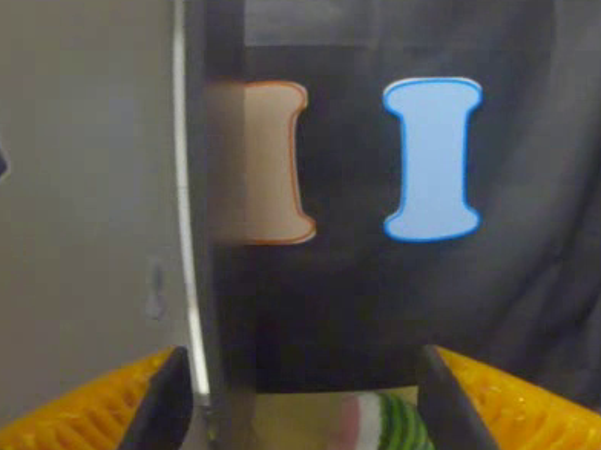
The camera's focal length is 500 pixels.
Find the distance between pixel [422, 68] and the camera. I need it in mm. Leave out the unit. 849
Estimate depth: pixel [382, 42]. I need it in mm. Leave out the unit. 839
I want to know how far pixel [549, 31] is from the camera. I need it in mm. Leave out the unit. 799
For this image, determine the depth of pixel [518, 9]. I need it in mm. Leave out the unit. 790
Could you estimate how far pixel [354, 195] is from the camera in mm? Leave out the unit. 941
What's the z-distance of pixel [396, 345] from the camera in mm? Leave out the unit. 1037
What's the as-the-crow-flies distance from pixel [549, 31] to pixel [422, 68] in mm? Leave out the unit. 271
